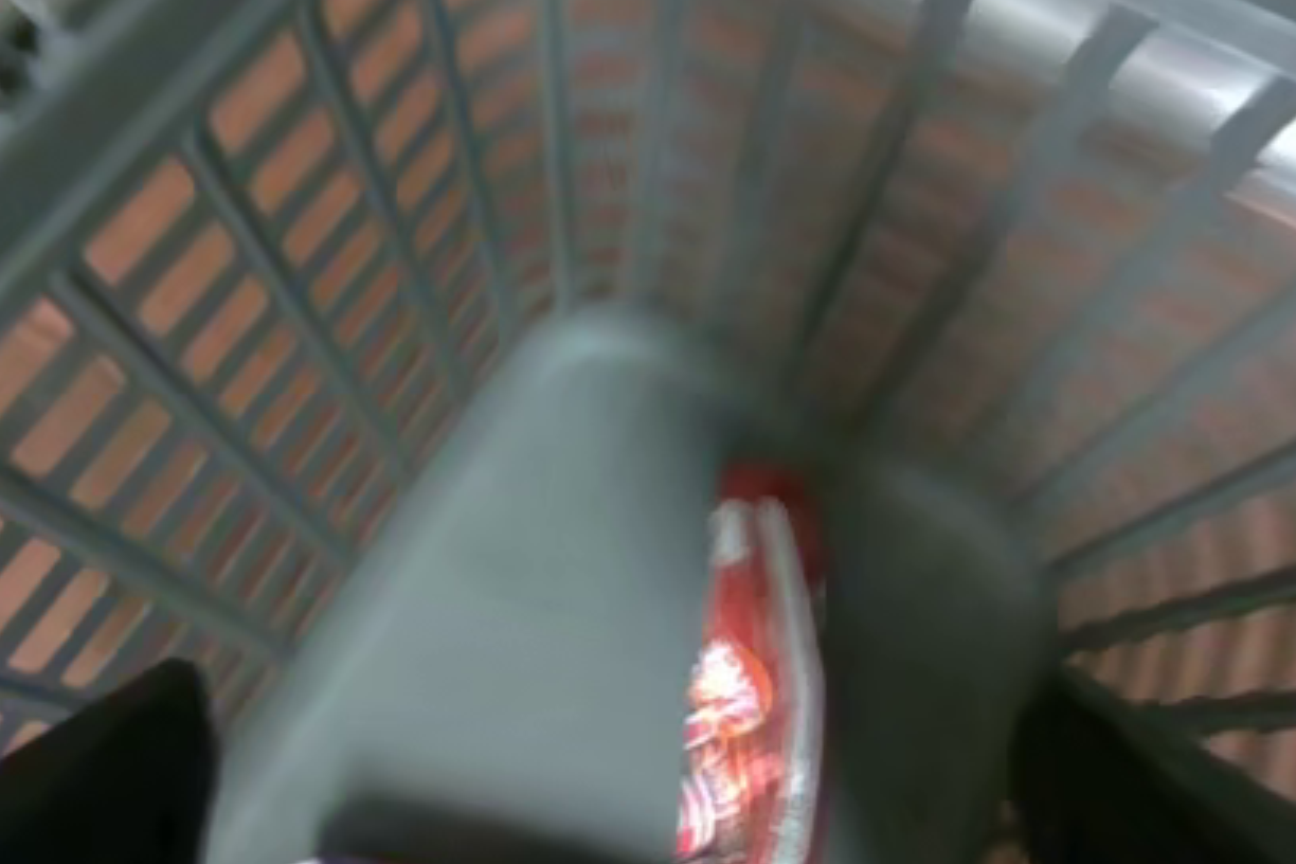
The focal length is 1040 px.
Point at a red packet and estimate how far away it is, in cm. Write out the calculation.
Position in the image: (760, 690)
Edges: (690, 695), (824, 701)
Apparent span = sqrt((824 - 690)**2 + (701 - 695)**2) = 134 px
Real span ~ 4.6 cm
Distance = focal length * real span / apparent span = 1040 * 4.6 / 134 = 35.7 cm
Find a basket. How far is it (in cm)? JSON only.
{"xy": [554, 144], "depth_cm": 32.2}
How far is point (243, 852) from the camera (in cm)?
33.8
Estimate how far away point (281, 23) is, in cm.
20.7
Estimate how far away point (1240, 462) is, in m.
0.279
